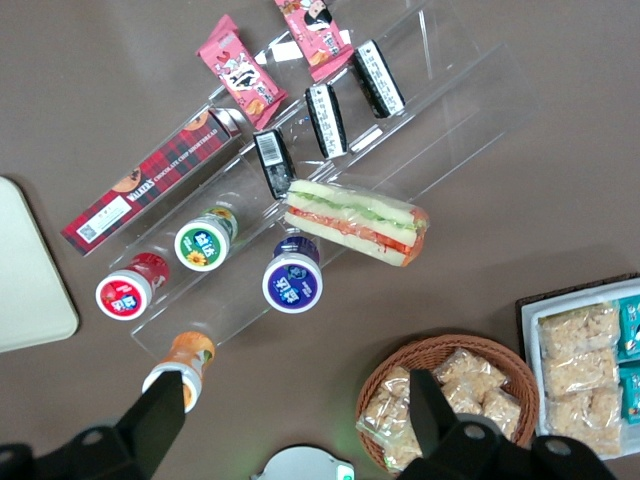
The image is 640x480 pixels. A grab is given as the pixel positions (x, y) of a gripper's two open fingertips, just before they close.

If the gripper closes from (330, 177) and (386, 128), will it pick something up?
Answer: No

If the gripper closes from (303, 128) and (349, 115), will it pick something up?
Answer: Yes

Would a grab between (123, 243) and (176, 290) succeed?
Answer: No

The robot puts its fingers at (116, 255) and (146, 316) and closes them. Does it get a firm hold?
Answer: Yes

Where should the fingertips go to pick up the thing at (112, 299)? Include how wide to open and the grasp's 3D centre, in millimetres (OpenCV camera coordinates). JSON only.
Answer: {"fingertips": [[108, 264], [156, 309]], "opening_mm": 75, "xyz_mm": [-224, 55, 448]}

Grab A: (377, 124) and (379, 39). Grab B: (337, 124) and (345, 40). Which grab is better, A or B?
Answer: A

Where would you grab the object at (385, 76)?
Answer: [[354, 95], [395, 71]]

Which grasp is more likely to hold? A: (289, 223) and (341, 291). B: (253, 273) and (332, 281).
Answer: B

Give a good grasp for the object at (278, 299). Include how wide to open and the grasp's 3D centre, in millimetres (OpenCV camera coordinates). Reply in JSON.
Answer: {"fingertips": [[255, 268], [330, 279]], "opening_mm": 75, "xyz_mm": [-30, 33, 382]}

